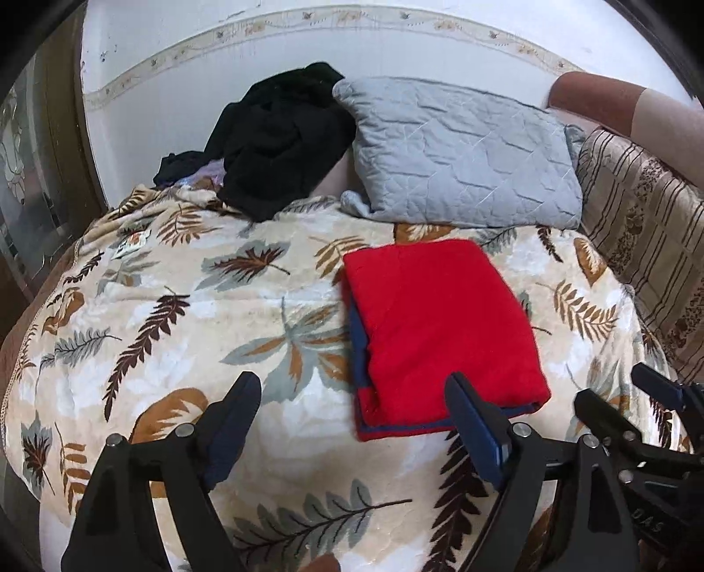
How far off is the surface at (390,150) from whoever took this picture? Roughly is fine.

The surface at (390,150) sits 439 mm from the camera.

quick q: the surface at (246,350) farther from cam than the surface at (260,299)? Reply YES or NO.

NO.

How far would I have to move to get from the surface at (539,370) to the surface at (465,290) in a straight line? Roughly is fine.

Going straight from the surface at (539,370) to the surface at (465,290) covers 126 mm.

